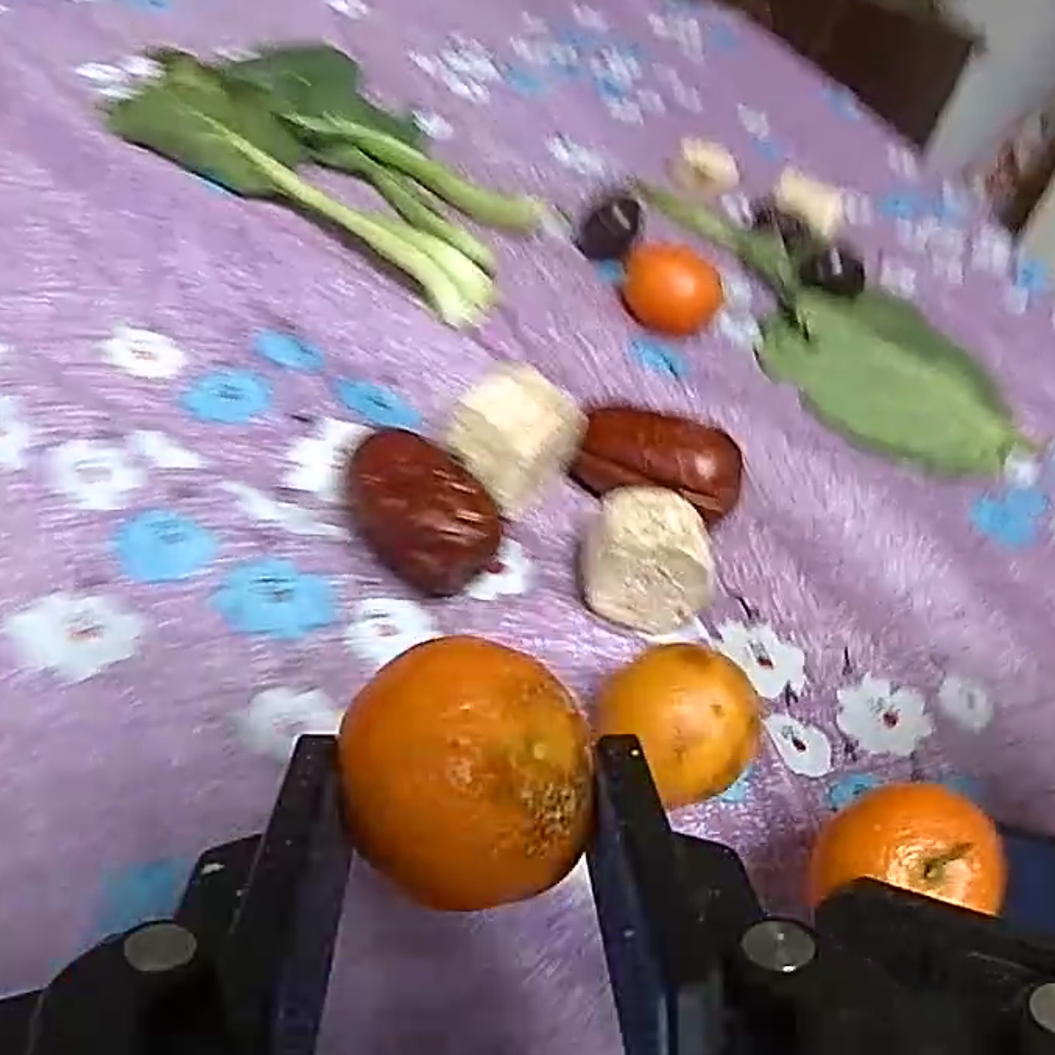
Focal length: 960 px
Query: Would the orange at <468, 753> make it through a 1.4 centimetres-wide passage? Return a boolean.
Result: False
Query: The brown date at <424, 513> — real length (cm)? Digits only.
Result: 4.1
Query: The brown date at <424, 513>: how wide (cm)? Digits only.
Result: 2.8
